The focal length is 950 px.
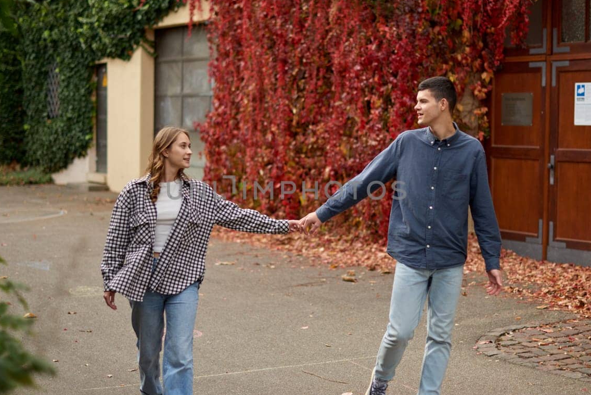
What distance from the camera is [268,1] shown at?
1356 centimetres

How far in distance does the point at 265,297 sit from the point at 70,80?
13.0 meters

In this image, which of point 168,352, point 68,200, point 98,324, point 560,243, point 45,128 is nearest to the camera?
point 168,352

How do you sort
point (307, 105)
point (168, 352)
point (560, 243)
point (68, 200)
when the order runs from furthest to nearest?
point (68, 200), point (307, 105), point (560, 243), point (168, 352)

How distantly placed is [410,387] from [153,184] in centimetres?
220

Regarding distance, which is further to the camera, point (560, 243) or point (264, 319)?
point (560, 243)

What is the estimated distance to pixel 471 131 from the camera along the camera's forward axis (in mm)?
11612

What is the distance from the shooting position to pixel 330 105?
1280cm

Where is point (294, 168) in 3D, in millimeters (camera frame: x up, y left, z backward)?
(412, 19, -13513)

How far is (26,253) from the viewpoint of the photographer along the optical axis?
11.6m

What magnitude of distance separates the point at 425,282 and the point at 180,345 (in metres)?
1.43

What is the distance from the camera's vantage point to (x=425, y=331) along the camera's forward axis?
25.6ft

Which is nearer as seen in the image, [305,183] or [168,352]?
[168,352]

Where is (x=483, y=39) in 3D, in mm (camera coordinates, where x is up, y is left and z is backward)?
(1908, -2273, -11508)

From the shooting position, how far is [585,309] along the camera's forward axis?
27.5 feet

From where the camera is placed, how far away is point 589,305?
854 cm

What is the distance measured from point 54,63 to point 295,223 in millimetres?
17151

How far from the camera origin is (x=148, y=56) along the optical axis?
18.0 metres

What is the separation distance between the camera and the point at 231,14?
14.7m

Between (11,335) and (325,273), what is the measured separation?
25.3 feet

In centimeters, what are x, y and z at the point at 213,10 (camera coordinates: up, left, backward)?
(303, 133, -1531)

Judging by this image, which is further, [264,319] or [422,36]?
[422,36]

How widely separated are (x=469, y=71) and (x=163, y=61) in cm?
806
